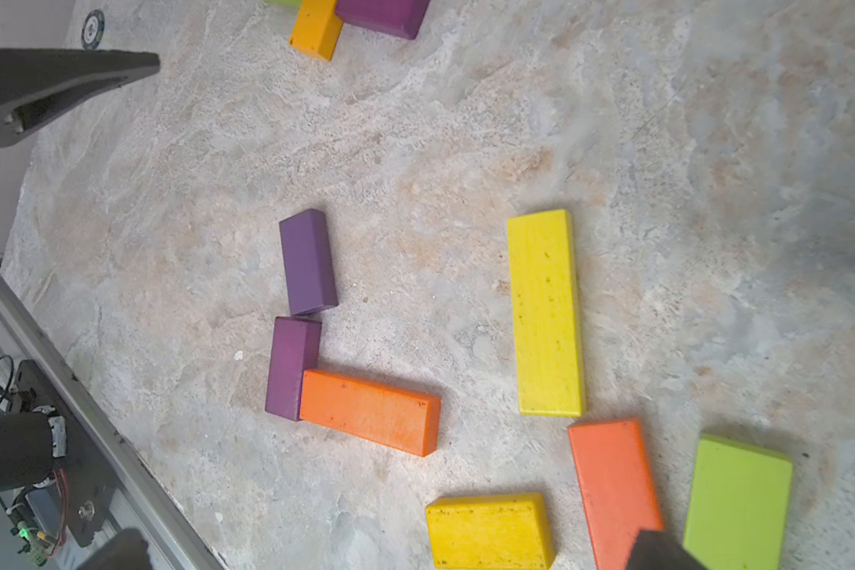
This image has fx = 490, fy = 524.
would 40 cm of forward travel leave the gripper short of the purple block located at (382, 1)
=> Nope.
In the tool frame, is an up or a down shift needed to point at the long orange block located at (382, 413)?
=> Down.
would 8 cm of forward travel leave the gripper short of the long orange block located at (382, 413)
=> Yep.
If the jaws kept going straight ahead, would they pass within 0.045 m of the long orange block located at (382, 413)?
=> Nope.
